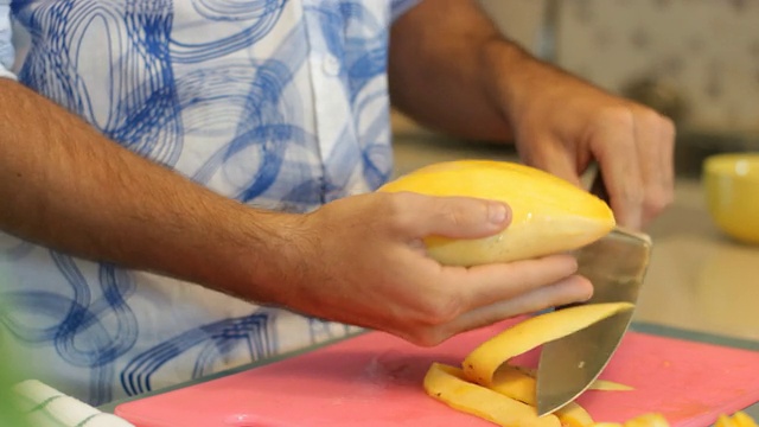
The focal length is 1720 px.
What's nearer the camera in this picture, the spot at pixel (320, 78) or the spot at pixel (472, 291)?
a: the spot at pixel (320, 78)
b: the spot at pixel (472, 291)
b

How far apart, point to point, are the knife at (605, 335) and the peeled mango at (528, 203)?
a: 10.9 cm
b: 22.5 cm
a

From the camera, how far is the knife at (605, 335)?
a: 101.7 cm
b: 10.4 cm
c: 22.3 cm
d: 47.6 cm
a

